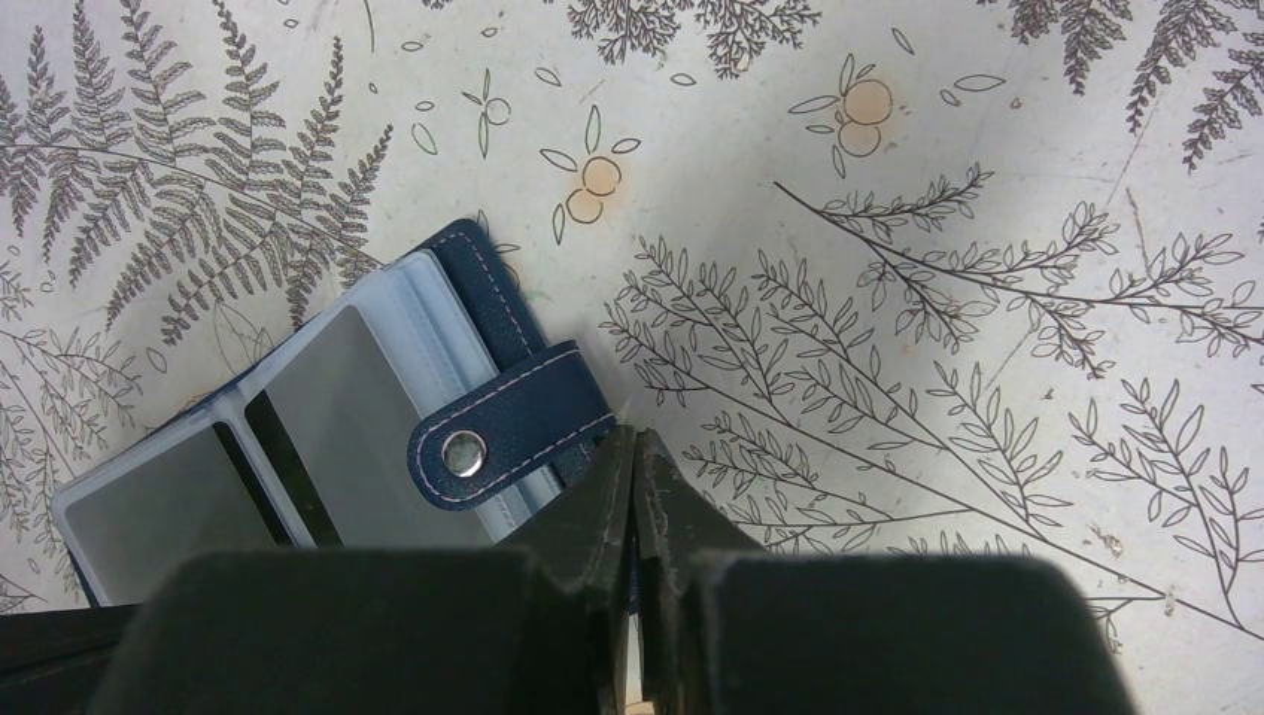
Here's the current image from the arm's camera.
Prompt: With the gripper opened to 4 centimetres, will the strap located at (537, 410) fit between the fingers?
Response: yep

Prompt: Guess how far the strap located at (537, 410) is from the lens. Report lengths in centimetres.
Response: 13.8 centimetres

